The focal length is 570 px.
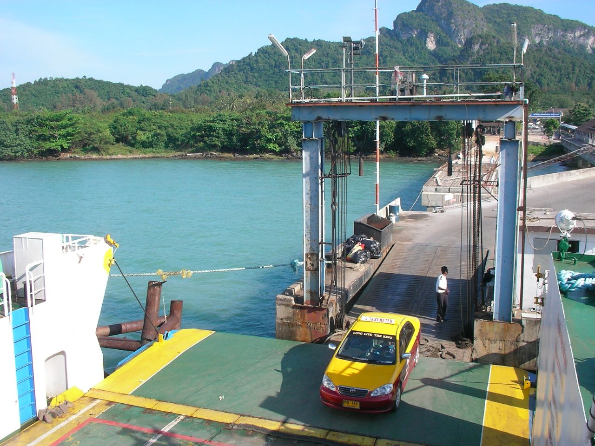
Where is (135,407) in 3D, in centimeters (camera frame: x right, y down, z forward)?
(-286, 324, 997)

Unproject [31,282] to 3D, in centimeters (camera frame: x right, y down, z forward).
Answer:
(-483, 108, 1029)

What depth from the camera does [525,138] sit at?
10070mm

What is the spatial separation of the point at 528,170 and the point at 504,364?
168 ft

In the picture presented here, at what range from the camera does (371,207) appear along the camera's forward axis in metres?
39.2

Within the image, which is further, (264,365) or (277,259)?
(277,259)

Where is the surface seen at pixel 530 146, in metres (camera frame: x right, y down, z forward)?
(30.68, -10.06, 74.62)

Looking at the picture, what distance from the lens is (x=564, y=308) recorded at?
6242mm

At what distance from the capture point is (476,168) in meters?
14.9

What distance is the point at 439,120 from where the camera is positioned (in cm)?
1160

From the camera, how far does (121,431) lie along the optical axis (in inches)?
361

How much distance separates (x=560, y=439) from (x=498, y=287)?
7215 millimetres

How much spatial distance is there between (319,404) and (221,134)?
236ft

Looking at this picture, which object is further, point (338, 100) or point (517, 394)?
point (338, 100)

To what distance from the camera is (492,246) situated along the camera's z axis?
819 inches

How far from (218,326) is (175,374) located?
733 centimetres

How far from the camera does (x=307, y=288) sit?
12.8 meters

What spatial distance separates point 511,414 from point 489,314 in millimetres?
2796

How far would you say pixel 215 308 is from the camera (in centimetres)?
2030

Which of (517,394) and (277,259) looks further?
(277,259)

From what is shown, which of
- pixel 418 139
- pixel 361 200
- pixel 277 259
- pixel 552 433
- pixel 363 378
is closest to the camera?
pixel 552 433

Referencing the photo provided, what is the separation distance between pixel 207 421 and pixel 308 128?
20.9 feet

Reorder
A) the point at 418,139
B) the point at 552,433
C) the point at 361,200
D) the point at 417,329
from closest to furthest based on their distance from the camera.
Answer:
the point at 552,433 < the point at 417,329 < the point at 361,200 < the point at 418,139
